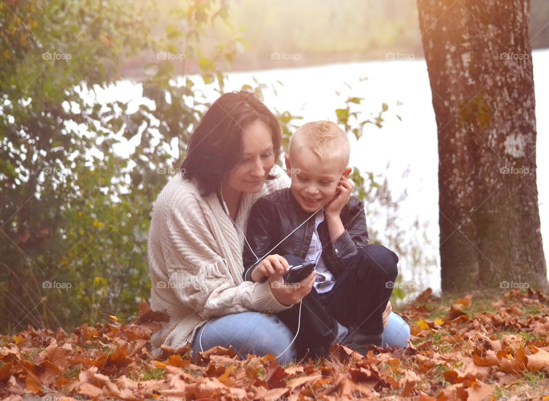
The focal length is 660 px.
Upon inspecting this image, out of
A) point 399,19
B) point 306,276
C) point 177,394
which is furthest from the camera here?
point 399,19

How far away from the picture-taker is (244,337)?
2.93 meters

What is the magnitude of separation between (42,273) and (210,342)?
6.20 ft

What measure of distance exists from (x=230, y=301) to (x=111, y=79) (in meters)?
2.48

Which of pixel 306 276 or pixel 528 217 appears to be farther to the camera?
pixel 528 217

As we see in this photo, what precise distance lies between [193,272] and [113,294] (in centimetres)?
185

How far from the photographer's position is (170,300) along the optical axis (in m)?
3.11

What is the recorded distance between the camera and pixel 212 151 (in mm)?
3096

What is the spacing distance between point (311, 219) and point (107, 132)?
2.06 metres

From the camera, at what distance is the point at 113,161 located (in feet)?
15.0

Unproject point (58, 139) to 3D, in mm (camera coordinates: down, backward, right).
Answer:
(-408, -4441, -1456)

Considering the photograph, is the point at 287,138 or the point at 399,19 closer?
the point at 287,138

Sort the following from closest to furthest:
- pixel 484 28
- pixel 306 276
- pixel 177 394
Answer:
pixel 177 394 < pixel 306 276 < pixel 484 28

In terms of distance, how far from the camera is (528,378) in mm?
2438

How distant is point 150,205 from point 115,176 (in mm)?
312

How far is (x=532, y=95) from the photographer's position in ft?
14.7

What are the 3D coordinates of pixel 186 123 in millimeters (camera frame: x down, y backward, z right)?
(-550, -4703, -630)

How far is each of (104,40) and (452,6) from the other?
7.92ft

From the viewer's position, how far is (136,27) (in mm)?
5074

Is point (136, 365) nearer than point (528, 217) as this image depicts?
Yes

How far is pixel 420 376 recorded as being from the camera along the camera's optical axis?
8.44ft

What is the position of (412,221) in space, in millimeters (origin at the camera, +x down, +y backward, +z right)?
(185, -5766, 1201)

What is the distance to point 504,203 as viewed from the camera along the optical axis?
4453mm
